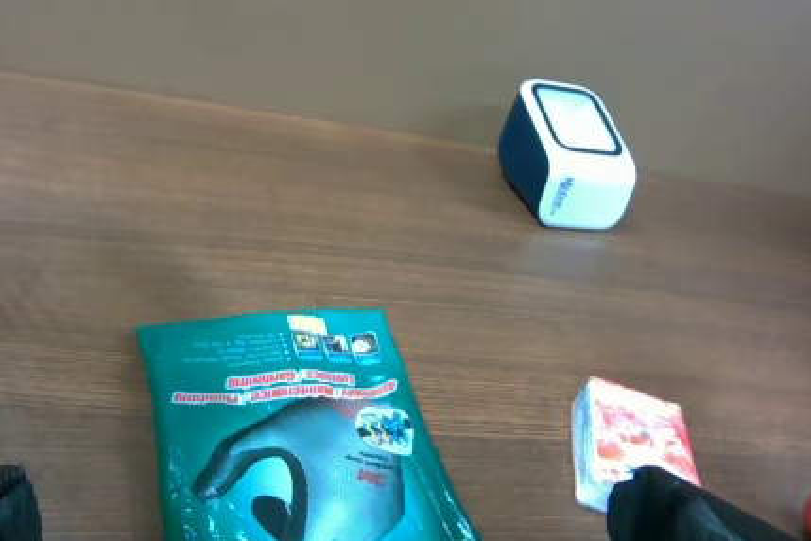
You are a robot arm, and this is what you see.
Find the offset of the green glove package @ x=318, y=528 from the fingertip point, expressed in the gripper frame. (Unit: cm) Reply in plain English. Roughly 0.7 centimetres to the left, 12.4 centimetres down and 10.5 centimetres forward.
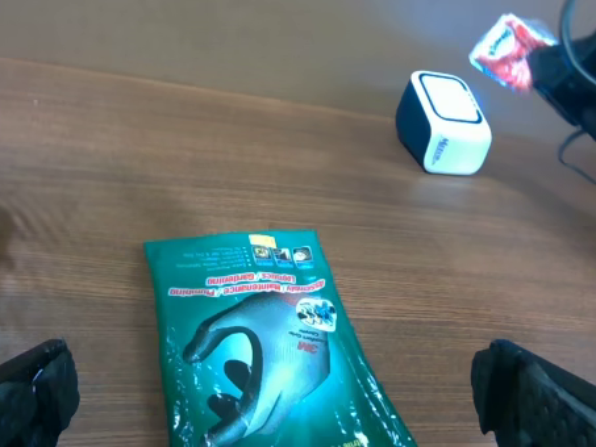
Find the offset of the package @ x=270, y=381 from the fingertip point, expressed in the gripper frame. (Unit: cm) Reply in plain English. Roughly 0.6 centimetres to the left, 12.5 centimetres down and 10.7 centimetres forward.
